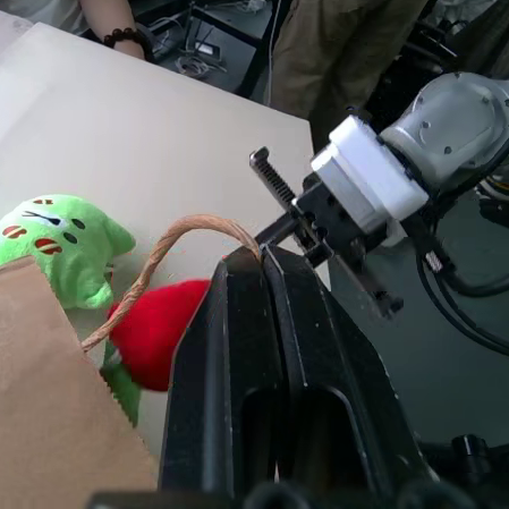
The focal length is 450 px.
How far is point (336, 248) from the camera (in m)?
0.22
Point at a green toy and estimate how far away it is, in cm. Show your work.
Pixel: (71, 239)
Opposite edges: (0, 220), (106, 268)
Span in pixels = sqrt((106 - 0)^2 + (268 - 220)^2) = 116 px
True span: about 6.6 cm
Distance from the camera = focal length * true span / span in pixels = 450 * 6.6 / 116 = 25.6 cm
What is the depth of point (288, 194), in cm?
23.8
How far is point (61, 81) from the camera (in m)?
0.46
